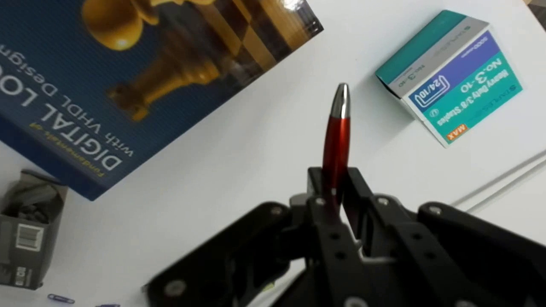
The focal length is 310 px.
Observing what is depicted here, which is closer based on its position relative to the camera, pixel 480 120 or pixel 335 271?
pixel 335 271

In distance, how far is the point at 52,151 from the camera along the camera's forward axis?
241 mm

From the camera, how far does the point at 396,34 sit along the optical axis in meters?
0.265

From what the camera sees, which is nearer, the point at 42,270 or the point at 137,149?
the point at 137,149

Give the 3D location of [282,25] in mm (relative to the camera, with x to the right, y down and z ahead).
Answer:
(5, -88, 213)

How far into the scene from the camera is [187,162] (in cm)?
31.5

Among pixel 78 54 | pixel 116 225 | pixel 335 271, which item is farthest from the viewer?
pixel 116 225

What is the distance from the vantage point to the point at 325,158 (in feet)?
0.528

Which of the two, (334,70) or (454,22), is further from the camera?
(334,70)

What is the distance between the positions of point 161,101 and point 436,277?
0.687 ft

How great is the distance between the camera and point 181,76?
0.729 feet

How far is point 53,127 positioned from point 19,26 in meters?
0.070

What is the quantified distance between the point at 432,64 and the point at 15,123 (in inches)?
12.04

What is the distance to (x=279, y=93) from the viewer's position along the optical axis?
0.930 ft

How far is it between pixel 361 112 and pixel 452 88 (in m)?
0.085

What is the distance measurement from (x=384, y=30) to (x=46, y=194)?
0.349m

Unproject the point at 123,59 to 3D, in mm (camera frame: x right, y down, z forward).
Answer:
(-102, -65, 211)

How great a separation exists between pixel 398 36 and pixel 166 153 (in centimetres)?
23.8

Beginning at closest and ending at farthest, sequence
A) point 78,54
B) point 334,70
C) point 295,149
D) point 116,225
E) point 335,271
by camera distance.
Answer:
1. point 335,271
2. point 78,54
3. point 334,70
4. point 295,149
5. point 116,225

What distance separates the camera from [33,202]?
0.996 ft

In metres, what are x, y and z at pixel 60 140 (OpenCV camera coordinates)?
(-0.163, -0.011, 0.237)

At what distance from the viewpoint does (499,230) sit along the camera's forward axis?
109 millimetres

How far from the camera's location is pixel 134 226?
0.356 m
